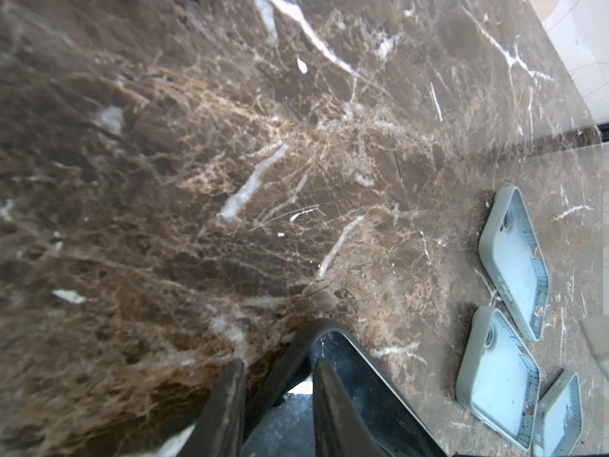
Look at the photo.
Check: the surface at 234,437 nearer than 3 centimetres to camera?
no
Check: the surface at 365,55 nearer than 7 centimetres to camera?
no
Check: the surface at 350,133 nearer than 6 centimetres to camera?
no
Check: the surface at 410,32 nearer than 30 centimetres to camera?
yes
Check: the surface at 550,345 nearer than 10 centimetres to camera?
no
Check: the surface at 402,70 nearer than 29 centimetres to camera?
yes
